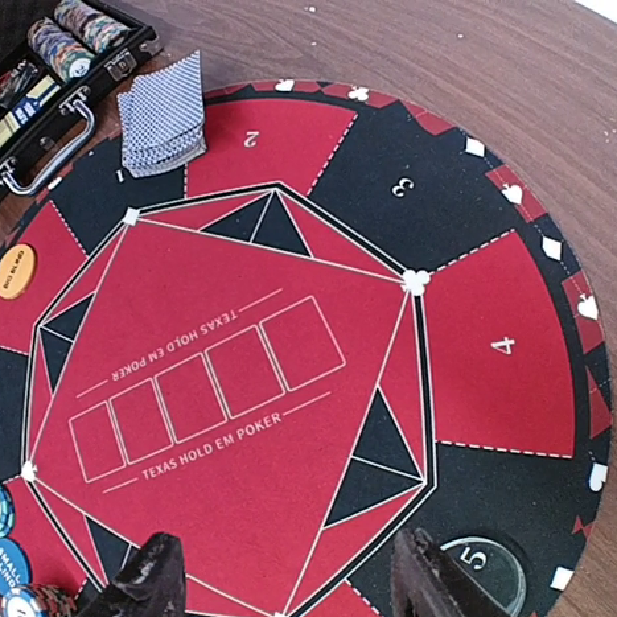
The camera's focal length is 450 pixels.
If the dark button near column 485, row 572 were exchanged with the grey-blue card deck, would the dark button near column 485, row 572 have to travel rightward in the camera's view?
no
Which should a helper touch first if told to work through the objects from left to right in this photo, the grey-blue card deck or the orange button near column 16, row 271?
the orange button
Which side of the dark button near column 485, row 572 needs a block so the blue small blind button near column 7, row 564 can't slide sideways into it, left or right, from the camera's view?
left
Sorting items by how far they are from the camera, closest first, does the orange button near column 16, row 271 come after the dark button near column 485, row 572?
yes
